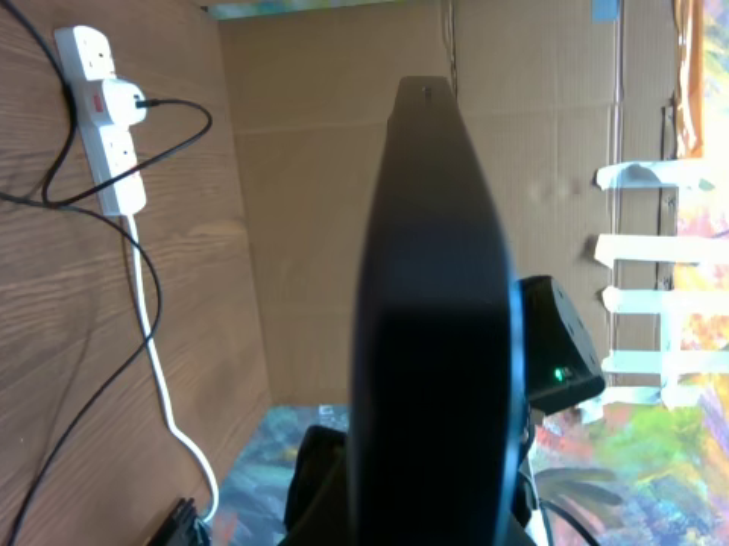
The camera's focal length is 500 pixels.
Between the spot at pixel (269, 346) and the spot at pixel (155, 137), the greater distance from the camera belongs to the spot at pixel (269, 346).
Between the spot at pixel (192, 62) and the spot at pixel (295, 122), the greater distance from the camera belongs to the spot at pixel (295, 122).
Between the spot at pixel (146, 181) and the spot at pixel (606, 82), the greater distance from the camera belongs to the spot at pixel (606, 82).
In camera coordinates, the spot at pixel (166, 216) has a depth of 736 mm.
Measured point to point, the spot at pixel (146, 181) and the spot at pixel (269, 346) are 509 mm apart.
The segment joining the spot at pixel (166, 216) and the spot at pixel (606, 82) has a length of 813 mm.
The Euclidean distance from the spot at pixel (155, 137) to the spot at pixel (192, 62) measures 201 mm.
